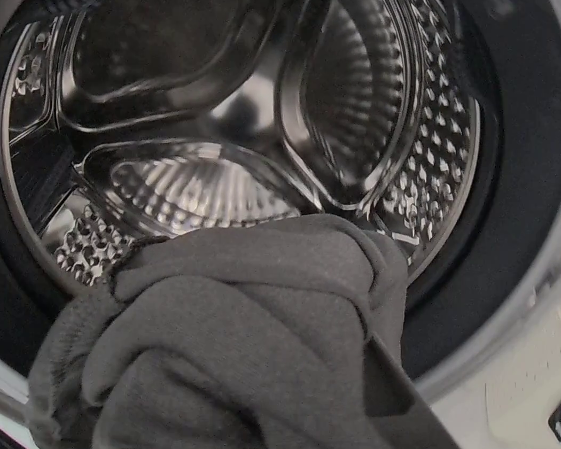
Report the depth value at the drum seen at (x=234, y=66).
About 11.1 in
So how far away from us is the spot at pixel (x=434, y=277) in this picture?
About 8.0 in
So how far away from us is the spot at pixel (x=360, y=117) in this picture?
About 14.6 in
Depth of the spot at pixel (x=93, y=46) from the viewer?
About 10.3 in
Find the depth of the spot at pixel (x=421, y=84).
About 12.7 in
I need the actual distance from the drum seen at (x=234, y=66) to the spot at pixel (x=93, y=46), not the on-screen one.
About 7.2 in
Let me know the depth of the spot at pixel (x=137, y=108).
About 12.2 in
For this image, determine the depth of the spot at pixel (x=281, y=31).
About 10.4 in
